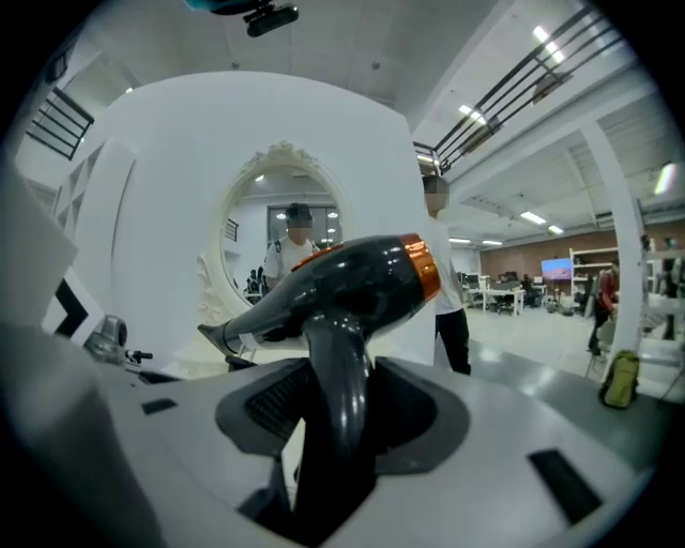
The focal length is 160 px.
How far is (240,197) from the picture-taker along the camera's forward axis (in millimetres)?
512

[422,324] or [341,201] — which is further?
[422,324]

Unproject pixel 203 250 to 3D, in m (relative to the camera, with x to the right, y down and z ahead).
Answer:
(-0.494, -0.083, 0.454)

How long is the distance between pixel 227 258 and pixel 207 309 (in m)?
0.196

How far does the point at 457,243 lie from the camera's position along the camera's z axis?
3.992 meters

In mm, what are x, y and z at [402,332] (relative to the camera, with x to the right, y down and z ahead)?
(228, 230, 606)

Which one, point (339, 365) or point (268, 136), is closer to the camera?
point (339, 365)

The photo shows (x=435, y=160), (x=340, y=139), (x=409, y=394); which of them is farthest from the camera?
(x=435, y=160)

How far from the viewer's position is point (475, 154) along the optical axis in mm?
1553

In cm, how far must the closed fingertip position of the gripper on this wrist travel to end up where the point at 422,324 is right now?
64.3

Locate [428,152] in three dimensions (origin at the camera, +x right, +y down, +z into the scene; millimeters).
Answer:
(1590, -2352, 2475)

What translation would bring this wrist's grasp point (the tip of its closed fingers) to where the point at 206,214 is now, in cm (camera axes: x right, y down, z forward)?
(-49.7, -27.0, 35.0)

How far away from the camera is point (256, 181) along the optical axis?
1.724 ft

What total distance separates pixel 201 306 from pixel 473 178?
3.070 meters

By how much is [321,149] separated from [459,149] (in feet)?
9.907

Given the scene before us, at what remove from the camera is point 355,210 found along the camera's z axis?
22.54 inches

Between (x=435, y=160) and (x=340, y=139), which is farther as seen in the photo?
(x=435, y=160)

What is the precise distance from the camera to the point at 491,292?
347.6 centimetres

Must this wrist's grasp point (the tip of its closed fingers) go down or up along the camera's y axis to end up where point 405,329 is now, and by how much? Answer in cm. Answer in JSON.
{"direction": "down", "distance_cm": 16.5}

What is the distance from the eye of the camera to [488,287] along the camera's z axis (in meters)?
3.715

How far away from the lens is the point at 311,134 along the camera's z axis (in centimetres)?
54.7

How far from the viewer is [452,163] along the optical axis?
2.280m

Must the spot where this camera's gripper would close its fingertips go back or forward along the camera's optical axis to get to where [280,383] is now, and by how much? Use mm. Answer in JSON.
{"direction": "back", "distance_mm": 37}

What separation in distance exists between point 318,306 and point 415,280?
6.8 cm

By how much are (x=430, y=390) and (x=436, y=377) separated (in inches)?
0.51

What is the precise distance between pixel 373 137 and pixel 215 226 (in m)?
0.769

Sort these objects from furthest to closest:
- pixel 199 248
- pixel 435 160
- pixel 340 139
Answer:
pixel 435 160 → pixel 340 139 → pixel 199 248
